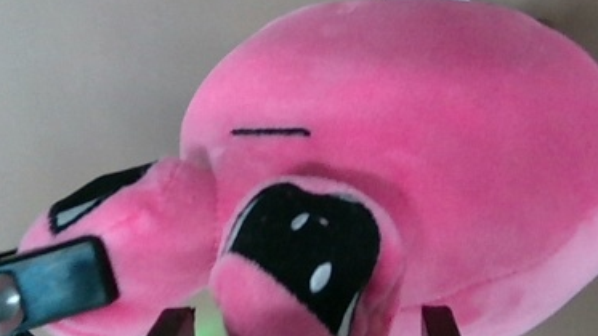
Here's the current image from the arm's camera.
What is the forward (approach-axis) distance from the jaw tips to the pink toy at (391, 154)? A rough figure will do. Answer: 3 cm
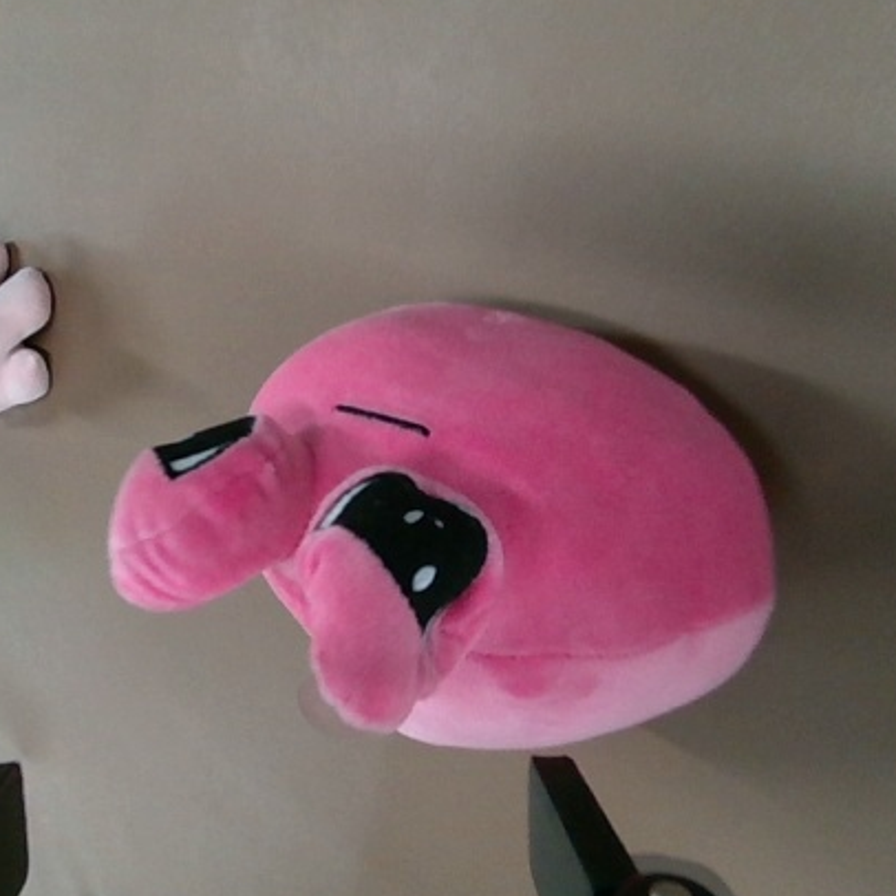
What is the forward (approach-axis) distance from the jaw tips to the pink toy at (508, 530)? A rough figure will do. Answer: 5 cm
